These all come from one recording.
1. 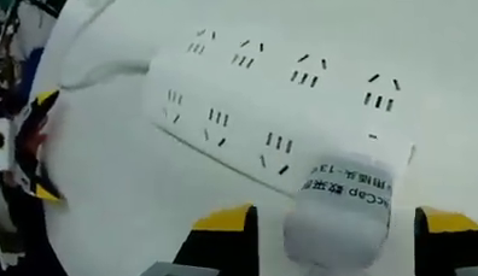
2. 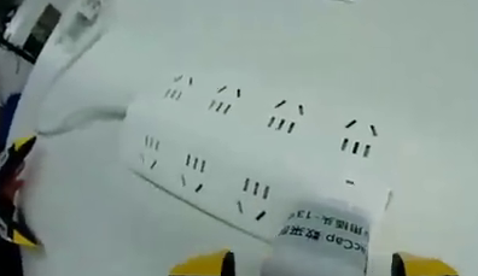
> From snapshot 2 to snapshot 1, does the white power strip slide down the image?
no
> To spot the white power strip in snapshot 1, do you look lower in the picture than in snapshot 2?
no
